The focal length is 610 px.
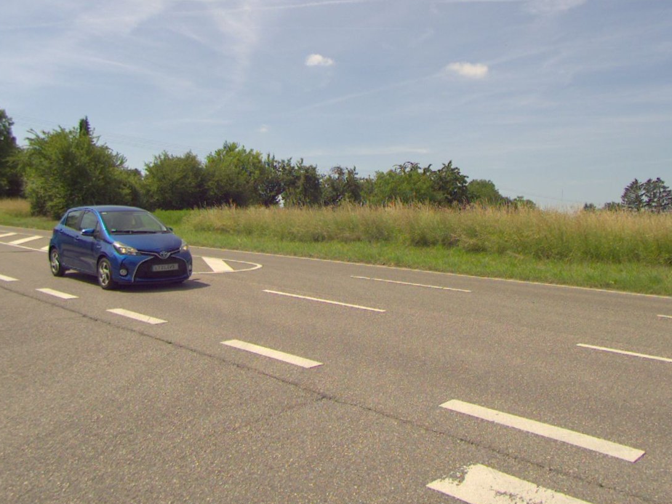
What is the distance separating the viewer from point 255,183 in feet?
168

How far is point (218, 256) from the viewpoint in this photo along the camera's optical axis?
16322 mm

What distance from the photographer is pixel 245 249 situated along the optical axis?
65.4ft

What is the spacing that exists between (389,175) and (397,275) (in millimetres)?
53108

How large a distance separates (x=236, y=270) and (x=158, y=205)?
24.9 metres

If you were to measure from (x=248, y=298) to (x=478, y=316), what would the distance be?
356 cm

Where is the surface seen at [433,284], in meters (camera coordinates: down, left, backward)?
(0.58, -1.85, -11.82)

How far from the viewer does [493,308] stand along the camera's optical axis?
932 cm

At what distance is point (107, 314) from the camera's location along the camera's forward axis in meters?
8.22

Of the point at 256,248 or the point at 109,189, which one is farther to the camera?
the point at 109,189

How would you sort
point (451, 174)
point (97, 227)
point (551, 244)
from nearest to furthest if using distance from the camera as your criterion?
point (97, 227), point (551, 244), point (451, 174)

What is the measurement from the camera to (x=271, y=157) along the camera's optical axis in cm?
5604

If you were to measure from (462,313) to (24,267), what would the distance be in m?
9.92

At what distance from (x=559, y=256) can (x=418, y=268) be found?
365cm

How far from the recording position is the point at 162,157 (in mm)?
42509

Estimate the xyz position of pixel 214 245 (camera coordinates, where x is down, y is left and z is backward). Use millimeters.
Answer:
(-239, 4379, -21508)

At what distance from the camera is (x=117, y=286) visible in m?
10.9

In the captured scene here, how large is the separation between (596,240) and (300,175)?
40.9 metres

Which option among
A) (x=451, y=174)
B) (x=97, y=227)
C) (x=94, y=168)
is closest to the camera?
(x=97, y=227)

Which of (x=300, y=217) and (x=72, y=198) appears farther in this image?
(x=72, y=198)

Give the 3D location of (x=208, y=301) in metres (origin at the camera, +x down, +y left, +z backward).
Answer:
(0.75, 2.03, -9.50)

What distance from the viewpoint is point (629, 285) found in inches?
508

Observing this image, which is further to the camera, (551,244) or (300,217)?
(300,217)
